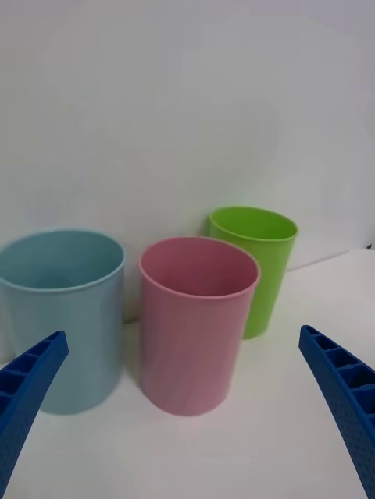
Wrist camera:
Query: What is the depth value of the blue bin at (60, 276)?
Result: about 0.477 m
Query: Give your best guess for how wide the pink bin at (195, 307) is.
Result: about 0.138 m
Query: What's the spatial distance between the blue bin at (60, 276) and the pink bin at (195, 307)?
Result: about 0.244 m
Query: Next: overall length of the pink bin at (195, 307).
Result: about 0.264 m
Query: Range to the pink bin at (195, 307)?
Result: about 0.349 m
